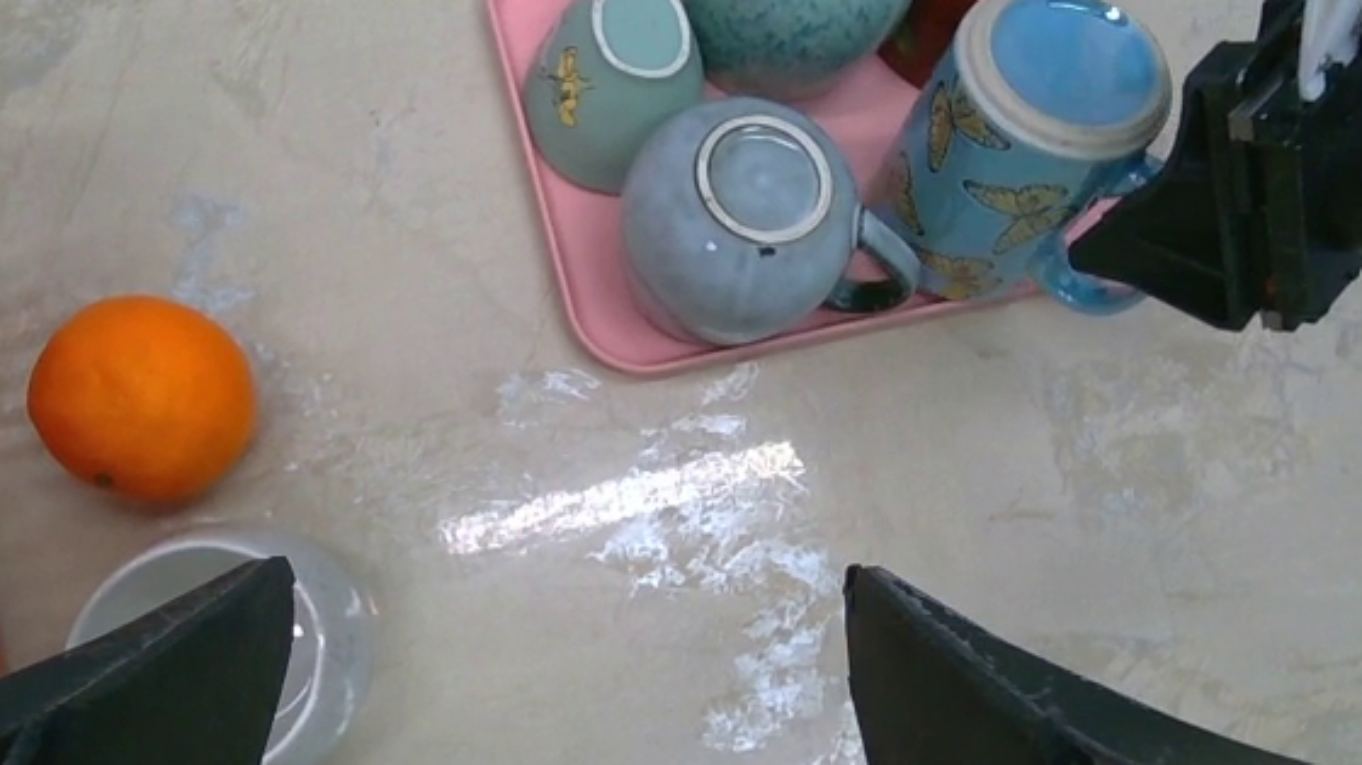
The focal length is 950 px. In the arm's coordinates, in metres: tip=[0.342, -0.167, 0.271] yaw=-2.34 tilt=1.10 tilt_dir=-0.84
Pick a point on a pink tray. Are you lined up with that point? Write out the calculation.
Pink tray: at (598, 314)
Where the gripper would land if lowered straight down: (504, 638)
Offset right in the image ≈ 0.037 m
Offset up in the image ≈ 0.143 m
Image right, in the arm's axes = (cos(yaw), sin(yaw)) = (cos(-2.34), sin(-2.34)) = (-0.696, -0.718)
Image up, in the arm's axes = (-sin(yaw), cos(yaw)) = (0.718, -0.696)
Move = offset right × image right + offset up × image up = 0.037 × (-0.696, -0.718) + 0.143 × (0.718, -0.696) = (0.077, -0.126) m
Goal = tip + move = (0.342, -0.167) + (0.077, -0.126) = (0.419, -0.293) m
Distance to move = √(0.077² + (-0.126)²) = 0.148 m
Lined up (within 0.02 m)? 0.148 ≥ 0.02, so no
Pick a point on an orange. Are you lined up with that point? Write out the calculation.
Orange: at (142, 399)
Where the gripper would land if lowered straight down: (504, 638)
Offset right in the image ≈ -0.129 m
Offset up in the image ≈ 0.076 m
Image right, in the arm's axes = (cos(yaw), sin(yaw)) = (cos(-2.34), sin(-2.34)) = (-0.696, -0.718)
Image up, in the arm's axes = (-sin(yaw), cos(yaw)) = (0.718, -0.696)
Move = offset right × image right + offset up × image up = -0.129 × (-0.696, -0.718) + 0.076 × (0.718, -0.696) = (0.144, 0.040) m
Goal = tip + move = (0.342, -0.167) + (0.144, 0.040) = (0.486, -0.127) m
Distance to move = √(0.144² + 0.040²) = 0.149 m
Lined up (within 0.02 m)? 0.149 ≥ 0.02, so no
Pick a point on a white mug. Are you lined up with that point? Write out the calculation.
White mug: at (324, 669)
Where the gripper would land if lowered straight down: (504, 638)
Offset right in the image ≈ -0.060 m
Offset up in the image ≈ -0.013 m
Image right, in the arm's axes = (cos(yaw), sin(yaw)) = (cos(-2.34), sin(-2.34)) = (-0.696, -0.718)
Image up, in the arm's axes = (-sin(yaw), cos(yaw)) = (0.718, -0.696)
Move = offset right × image right + offset up × image up = -0.060 × (-0.696, -0.718) + (-0.013) × (0.718, -0.696) = (0.032, 0.052) m
Goal = tip + move = (0.342, -0.167) + (0.032, 0.052) = (0.374, -0.115) m
Distance to move = √(0.032² + 0.052²) = 0.061 m
Lined up (within 0.02 m)? 0.061 ≥ 0.02, so no
